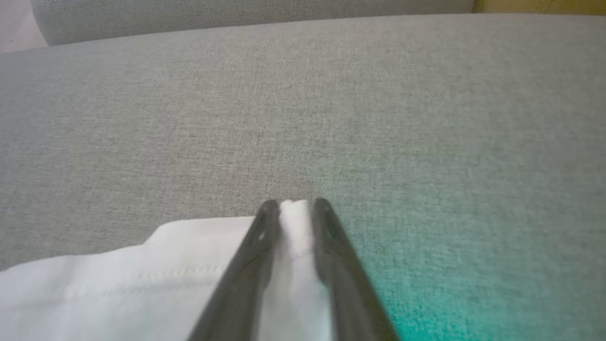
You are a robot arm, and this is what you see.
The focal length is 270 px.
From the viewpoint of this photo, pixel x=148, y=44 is 182 mm away.
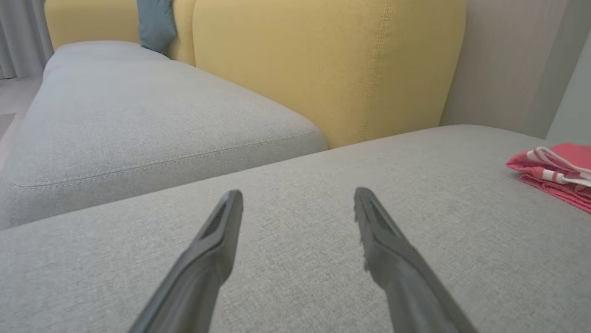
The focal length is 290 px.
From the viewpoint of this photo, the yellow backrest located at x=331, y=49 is 613 mm away.
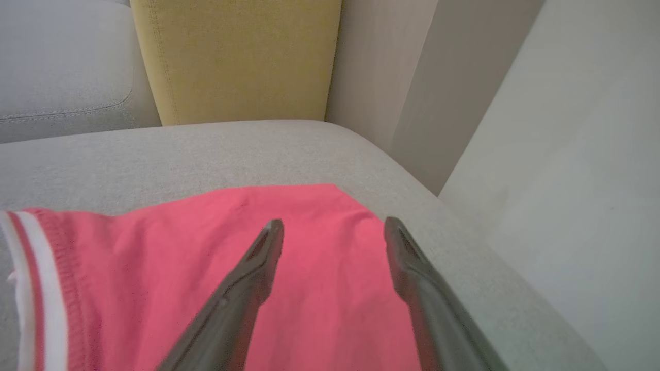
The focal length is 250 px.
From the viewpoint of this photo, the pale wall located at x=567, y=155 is 402 mm away.
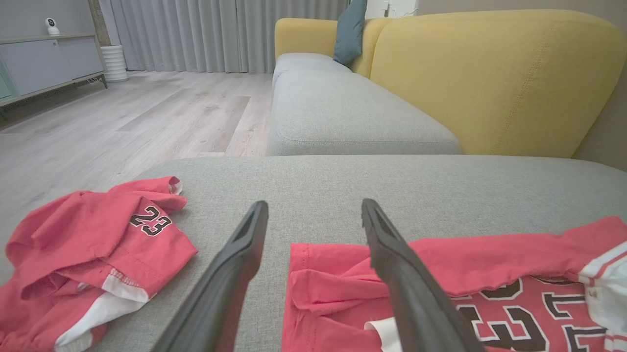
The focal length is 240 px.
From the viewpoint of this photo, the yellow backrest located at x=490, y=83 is 642 mm away.
